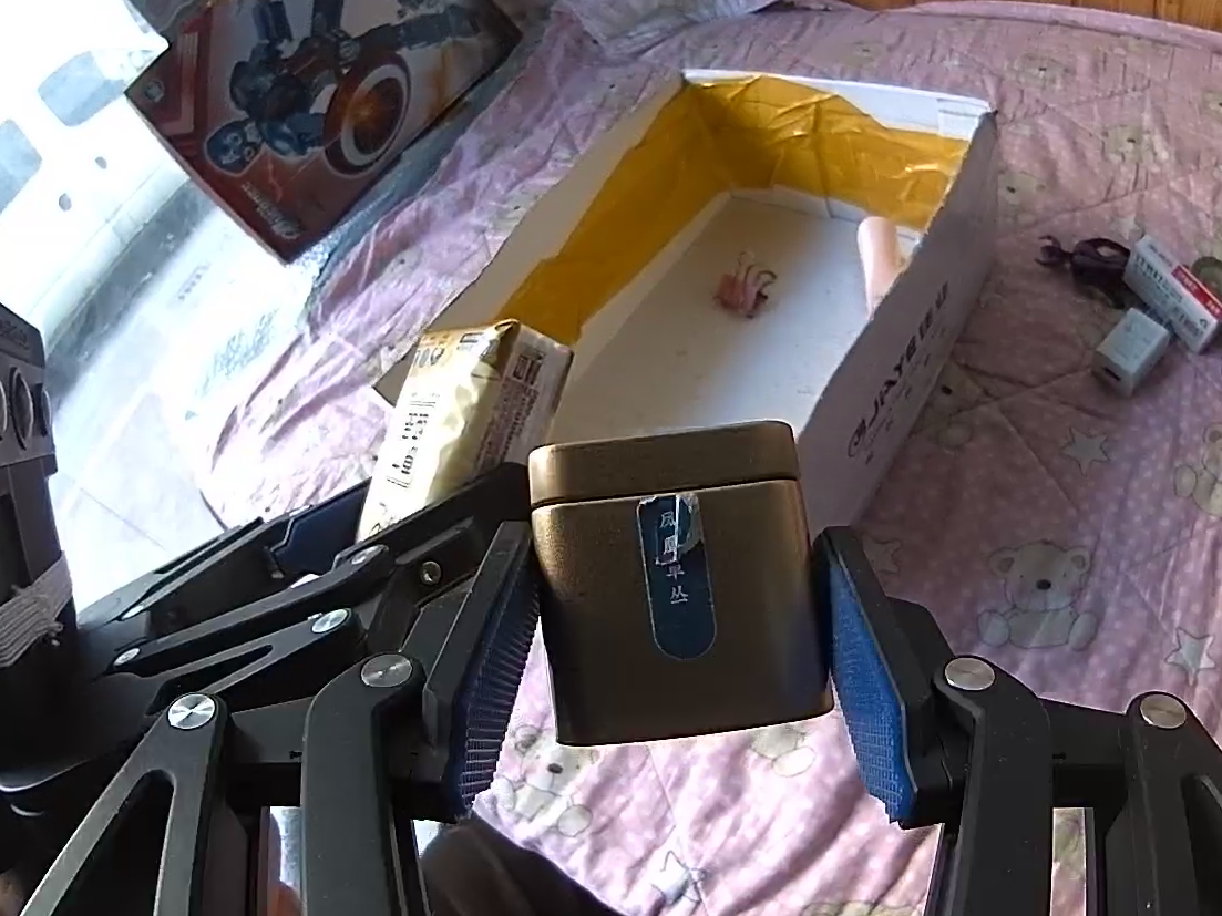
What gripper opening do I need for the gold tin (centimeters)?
4.4 centimetres
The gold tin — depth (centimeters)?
10.3 centimetres
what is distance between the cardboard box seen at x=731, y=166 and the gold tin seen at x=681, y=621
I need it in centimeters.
45.0 centimetres
